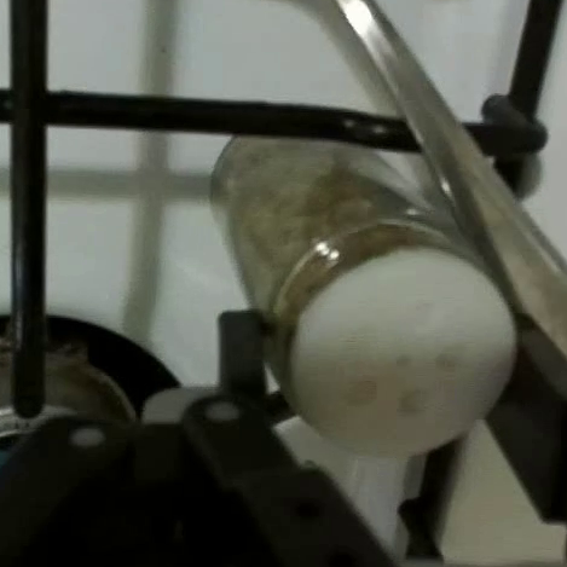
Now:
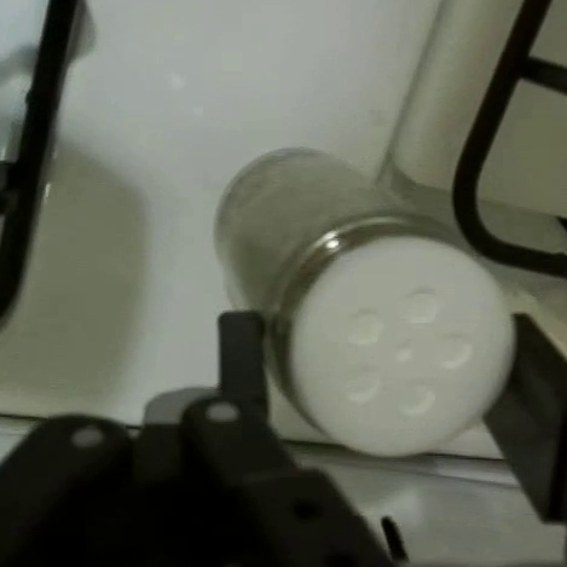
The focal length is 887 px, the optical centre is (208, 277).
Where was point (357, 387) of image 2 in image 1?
moved
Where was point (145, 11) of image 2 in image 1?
[481, 532]
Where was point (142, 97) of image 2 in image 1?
out of view
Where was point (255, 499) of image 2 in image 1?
on the gripper
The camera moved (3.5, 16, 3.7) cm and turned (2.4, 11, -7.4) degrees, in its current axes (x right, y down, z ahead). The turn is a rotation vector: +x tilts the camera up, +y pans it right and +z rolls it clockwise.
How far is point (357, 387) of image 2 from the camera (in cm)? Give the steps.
In image 1: it moved, so can't triangulate
Estimated depth ≈ 15.1 cm
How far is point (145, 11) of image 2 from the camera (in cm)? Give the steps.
In image 1: (481, 532)
Lens distortion: small
Without the rotation = (481, 532) rotated by (-2.4, -11, 7.4) degrees = (270, 584)
Disparity in y = 584 − 11 = 573 px
Pixels from centre = 584 − 277 = 307 px
Depth = (focal length × move down − pixels from centre × move ahead) / disparity = (887 × 16 − 307 × 3.7) / 573 = (14192 − 1135.9) / 573 = 13056.1 / 573 = 22.8 cm
